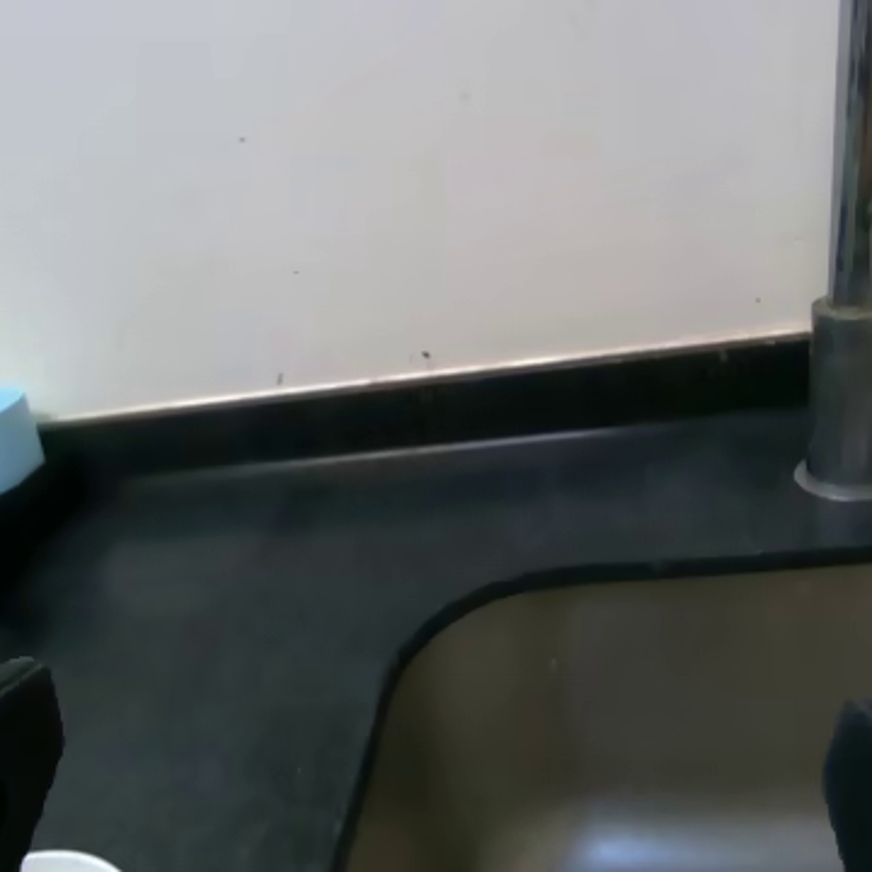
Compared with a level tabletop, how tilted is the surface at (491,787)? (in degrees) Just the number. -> 80
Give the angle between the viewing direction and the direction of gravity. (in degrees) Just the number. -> 64
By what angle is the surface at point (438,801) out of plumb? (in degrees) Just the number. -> 8
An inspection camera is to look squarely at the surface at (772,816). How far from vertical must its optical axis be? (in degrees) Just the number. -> 44
